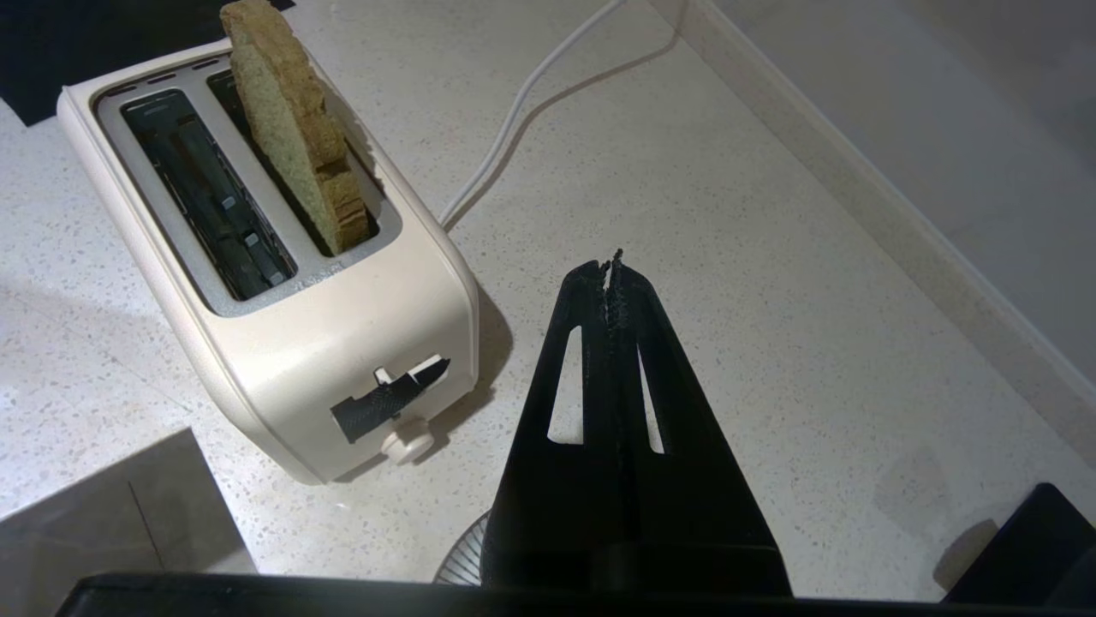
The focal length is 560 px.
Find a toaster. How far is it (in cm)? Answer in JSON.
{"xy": [329, 339], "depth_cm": 24.5}
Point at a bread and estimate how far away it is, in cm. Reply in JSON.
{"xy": [294, 127], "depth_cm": 22.4}
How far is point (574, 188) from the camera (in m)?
0.525
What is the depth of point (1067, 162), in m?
0.427
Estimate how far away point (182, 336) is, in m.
0.237
